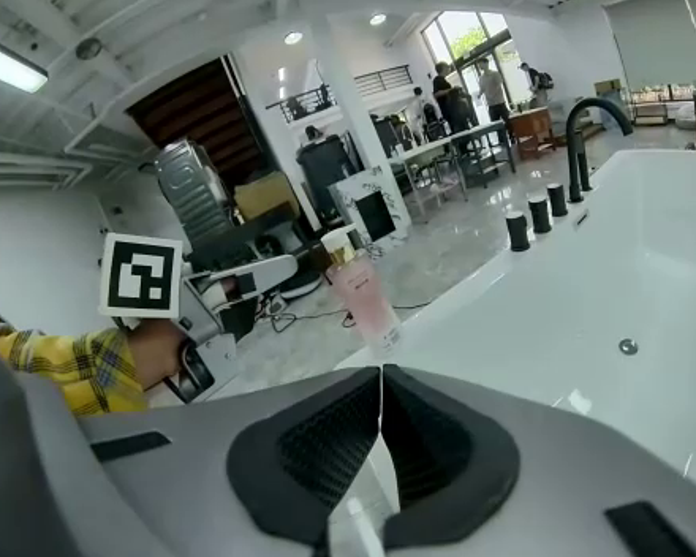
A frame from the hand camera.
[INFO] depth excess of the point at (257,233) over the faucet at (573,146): 1643 mm
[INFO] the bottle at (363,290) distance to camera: 361 mm
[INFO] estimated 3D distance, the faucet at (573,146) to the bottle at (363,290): 661 mm
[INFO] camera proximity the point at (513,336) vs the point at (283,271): The point at (283,271)
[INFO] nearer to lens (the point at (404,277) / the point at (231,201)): The point at (404,277)
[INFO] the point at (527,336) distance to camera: 412 mm
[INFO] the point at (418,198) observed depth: 2358 mm
